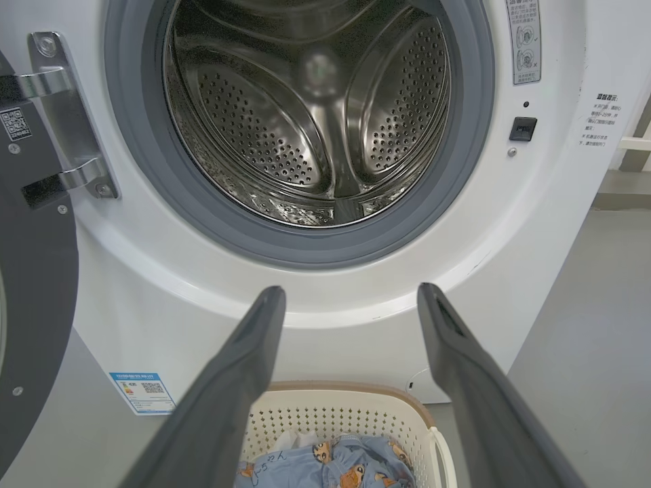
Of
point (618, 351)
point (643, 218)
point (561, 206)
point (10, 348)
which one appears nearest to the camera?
point (10, 348)

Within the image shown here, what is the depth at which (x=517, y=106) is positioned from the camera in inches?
10.67

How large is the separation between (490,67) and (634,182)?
54.37 inches

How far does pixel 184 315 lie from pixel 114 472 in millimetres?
297

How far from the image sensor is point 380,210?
1.257 ft

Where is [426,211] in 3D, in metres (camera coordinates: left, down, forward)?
(-0.104, -0.033, 0.331)

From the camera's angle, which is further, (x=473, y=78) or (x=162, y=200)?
(x=162, y=200)

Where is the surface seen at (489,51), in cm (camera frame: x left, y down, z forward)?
(-13.1, -15.5, 24.7)

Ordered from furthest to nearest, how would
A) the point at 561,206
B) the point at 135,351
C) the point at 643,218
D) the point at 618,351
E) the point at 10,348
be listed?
the point at 643,218
the point at 618,351
the point at 135,351
the point at 561,206
the point at 10,348

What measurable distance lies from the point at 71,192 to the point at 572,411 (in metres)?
0.727

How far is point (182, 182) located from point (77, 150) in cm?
8.3

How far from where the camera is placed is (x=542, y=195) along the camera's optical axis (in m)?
0.300

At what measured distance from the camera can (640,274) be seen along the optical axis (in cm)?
76.8

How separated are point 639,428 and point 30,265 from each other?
0.792 metres

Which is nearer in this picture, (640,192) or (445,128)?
(445,128)

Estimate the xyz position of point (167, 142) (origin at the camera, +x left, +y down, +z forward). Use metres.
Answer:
(0.147, -0.095, 0.320)

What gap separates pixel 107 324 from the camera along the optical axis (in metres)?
0.395

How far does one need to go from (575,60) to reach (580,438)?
535 millimetres

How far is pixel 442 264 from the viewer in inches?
14.49

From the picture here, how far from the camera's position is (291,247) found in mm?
369

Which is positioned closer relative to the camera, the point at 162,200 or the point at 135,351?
the point at 162,200

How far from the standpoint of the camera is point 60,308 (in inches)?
11.22

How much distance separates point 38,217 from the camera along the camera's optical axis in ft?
0.833
